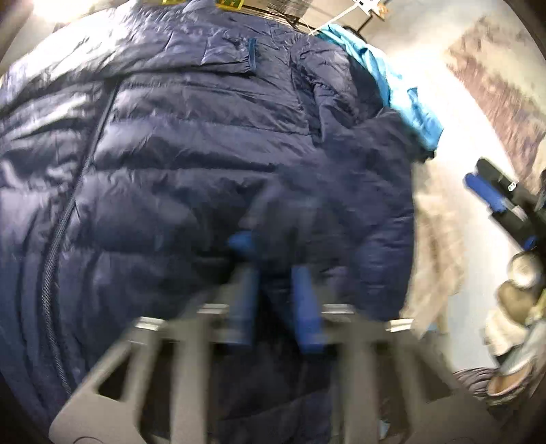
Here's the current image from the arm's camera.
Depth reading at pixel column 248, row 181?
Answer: 0.146 metres.
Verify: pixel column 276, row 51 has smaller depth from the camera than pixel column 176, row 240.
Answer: No.
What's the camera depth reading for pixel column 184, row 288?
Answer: 0.102 metres.
